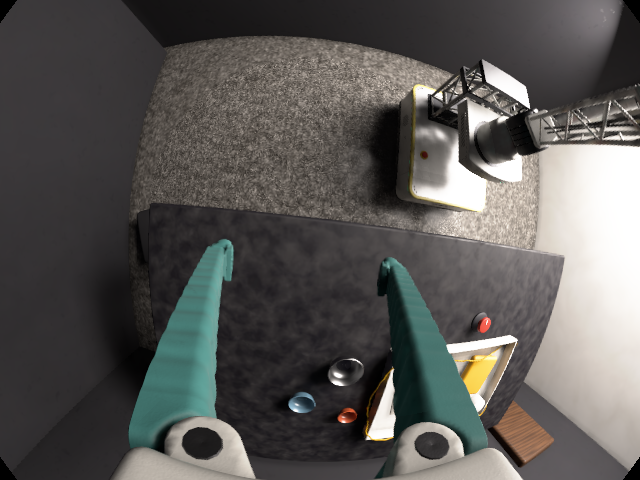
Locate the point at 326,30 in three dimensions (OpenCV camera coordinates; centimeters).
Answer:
(4.2, -135.7, 107.8)

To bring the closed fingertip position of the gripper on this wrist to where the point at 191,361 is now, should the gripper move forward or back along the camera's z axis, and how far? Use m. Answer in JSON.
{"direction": "back", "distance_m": 0.236}

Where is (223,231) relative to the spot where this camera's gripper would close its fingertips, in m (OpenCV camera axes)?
(-0.233, -0.057, 0.269)

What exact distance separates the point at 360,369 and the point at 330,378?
92mm

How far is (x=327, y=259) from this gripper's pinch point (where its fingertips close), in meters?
0.30

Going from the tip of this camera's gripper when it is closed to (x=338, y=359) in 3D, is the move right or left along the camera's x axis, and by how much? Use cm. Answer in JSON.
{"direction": "right", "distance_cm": 6.9}

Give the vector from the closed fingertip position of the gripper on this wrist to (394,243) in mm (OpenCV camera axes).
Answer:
(217, -25, 301)

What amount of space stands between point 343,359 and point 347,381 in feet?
0.32

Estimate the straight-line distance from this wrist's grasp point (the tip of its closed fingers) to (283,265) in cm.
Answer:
30.0

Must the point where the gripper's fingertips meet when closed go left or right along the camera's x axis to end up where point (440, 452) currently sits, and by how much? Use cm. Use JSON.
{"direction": "right", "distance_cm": 4.6}

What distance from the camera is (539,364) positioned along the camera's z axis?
111.2 centimetres

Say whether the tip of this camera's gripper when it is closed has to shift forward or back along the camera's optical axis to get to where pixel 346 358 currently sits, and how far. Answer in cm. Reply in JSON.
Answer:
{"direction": "forward", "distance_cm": 28.3}

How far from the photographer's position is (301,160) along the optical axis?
1276 mm

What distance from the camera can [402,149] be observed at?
115.5cm

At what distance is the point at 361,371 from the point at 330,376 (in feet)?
0.30

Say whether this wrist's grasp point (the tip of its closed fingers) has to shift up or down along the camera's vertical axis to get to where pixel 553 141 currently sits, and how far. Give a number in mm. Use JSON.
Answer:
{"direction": "up", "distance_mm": 311}

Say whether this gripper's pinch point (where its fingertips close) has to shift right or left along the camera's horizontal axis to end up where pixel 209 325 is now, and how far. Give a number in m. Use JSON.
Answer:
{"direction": "left", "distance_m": 0.033}

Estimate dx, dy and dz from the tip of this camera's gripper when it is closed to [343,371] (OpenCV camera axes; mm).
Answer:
(89, 365, 328)

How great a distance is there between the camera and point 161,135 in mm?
1190

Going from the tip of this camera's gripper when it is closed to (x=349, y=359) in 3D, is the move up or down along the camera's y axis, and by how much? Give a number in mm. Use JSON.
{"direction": "down", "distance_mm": 295}
